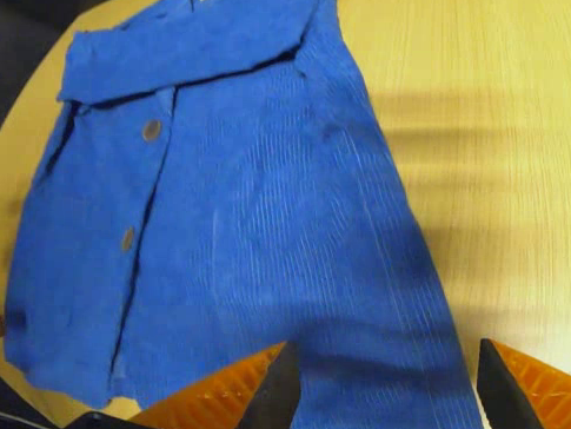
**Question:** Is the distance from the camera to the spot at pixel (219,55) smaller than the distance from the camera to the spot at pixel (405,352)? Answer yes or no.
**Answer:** No

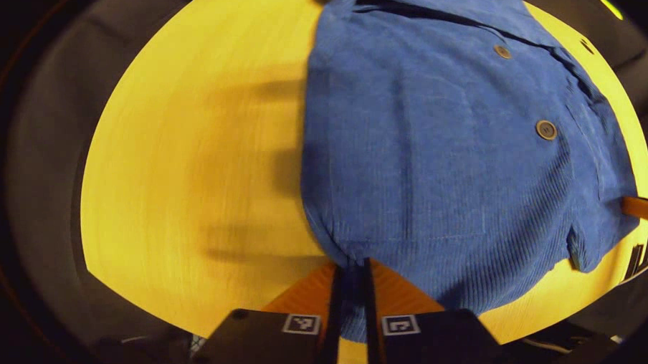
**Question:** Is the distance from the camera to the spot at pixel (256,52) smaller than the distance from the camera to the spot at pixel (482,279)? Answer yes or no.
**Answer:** No

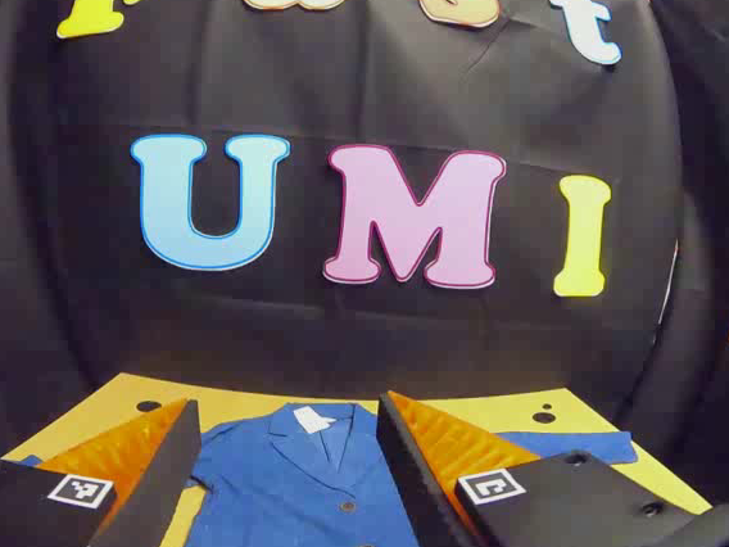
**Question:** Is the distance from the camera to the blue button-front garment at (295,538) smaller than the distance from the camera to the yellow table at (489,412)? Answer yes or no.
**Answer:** Yes

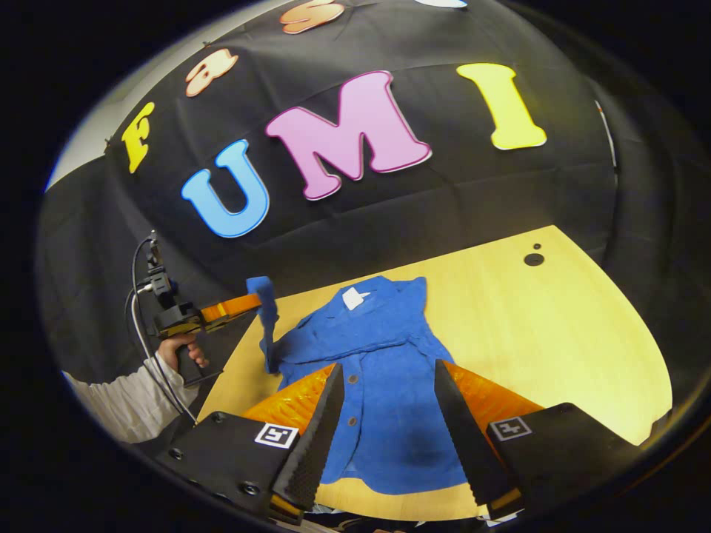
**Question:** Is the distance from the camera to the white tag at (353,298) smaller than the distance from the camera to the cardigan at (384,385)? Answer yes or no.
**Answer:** No

